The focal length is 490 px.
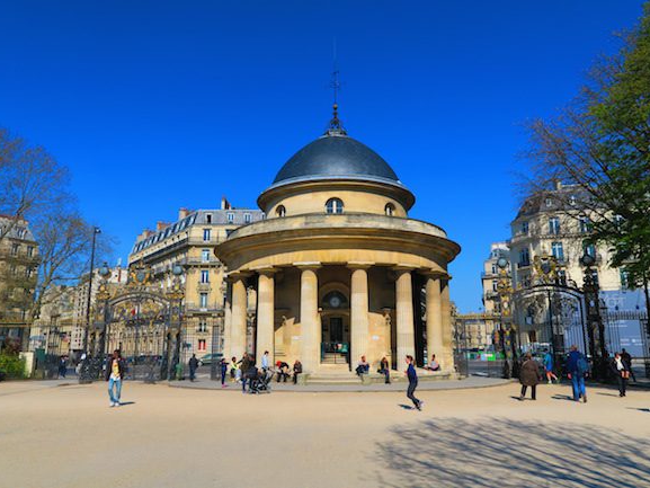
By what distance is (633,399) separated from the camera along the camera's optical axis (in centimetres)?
1572

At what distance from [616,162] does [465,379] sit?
12.1 metres

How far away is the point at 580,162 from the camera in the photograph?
72.7 ft

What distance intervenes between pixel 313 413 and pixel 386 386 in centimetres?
815

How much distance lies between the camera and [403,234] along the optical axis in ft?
75.0

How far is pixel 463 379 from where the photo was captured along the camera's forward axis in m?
24.3

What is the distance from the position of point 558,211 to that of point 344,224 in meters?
10.5

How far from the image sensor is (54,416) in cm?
1265

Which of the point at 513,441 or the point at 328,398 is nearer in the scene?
the point at 513,441

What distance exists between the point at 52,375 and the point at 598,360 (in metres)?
32.0

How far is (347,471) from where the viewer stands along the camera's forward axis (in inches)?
268

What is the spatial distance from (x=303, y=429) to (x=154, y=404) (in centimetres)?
728

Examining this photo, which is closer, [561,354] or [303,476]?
[303,476]

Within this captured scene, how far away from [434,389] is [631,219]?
10.5 metres

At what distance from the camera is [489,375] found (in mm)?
27631

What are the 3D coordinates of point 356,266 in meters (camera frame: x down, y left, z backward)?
(1.03, -1.45, -22.35)

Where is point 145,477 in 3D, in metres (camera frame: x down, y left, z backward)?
(3.18, 2.44, -6.59)

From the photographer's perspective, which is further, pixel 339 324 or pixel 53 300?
pixel 53 300

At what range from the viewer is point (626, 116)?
17.9 meters

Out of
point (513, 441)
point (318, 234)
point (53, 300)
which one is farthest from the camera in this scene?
point (53, 300)

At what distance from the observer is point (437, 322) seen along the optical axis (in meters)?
24.8

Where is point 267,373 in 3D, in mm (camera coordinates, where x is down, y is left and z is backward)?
(5129, 2279, -19203)

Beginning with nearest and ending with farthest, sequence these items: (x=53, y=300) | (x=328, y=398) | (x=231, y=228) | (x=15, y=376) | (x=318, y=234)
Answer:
(x=328, y=398) < (x=318, y=234) < (x=15, y=376) < (x=53, y=300) < (x=231, y=228)
